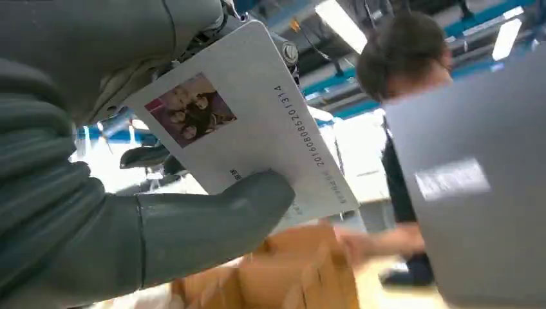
the spot at (297, 236) depth from viewpoint = 29 centimeters.
camera range to the spot at (192, 290) = 32 centimeters.
depth at the spot at (494, 70) = 25 centimeters.
distance camera to the spot at (322, 235) = 27 centimeters.
depth to the spot at (234, 289) = 27 centimeters.
